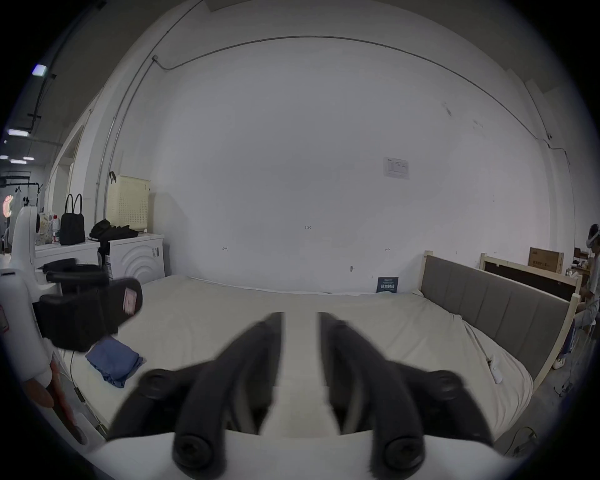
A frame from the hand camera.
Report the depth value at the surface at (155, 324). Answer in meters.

about 0.574 m

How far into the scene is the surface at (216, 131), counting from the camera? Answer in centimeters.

about 127.7 cm

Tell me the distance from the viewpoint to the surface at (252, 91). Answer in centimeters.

about 122.2 cm

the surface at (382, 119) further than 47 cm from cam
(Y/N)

Y

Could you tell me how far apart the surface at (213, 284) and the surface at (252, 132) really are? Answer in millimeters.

about 1243 mm

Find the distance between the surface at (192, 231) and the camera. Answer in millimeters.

about 1358 mm

